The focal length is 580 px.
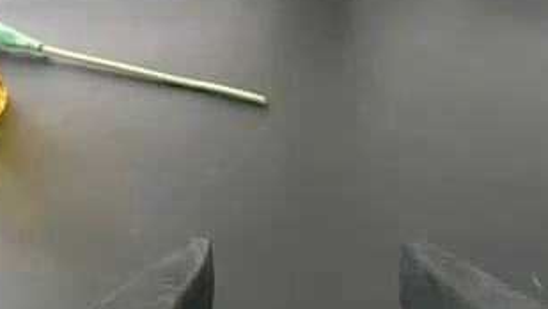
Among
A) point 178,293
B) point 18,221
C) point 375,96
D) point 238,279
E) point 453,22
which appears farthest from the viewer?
point 453,22

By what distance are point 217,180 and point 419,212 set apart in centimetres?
10.2

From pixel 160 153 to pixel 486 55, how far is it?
0.208 meters

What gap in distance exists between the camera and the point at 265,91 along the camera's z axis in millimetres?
355

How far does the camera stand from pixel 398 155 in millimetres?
299

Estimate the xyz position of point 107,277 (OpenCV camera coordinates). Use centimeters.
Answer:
(-7.5, 5.6, 25.5)

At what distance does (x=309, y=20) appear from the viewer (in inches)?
16.34

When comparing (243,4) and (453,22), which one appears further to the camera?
(243,4)

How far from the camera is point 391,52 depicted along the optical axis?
37.4cm

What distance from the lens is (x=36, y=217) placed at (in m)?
0.290

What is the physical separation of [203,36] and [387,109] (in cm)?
15.4

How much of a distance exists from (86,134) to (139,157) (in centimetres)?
4.4

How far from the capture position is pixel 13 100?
37.5 centimetres

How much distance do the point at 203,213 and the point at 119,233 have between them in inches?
1.62

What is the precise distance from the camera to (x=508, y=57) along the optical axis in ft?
1.167

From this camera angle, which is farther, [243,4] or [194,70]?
[243,4]

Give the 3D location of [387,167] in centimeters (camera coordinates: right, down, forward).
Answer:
(5.7, 0.7, 29.3)

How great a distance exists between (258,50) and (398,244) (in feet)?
0.611

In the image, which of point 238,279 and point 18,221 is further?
point 18,221

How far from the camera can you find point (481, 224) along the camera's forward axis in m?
0.259

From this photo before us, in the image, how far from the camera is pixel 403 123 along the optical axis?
1.043 feet

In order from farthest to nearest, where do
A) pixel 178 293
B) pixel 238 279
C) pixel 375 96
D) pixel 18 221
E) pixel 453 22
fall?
pixel 453 22, pixel 375 96, pixel 18 221, pixel 238 279, pixel 178 293

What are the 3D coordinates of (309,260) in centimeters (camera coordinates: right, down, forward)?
(1.5, 4.6, 25.2)
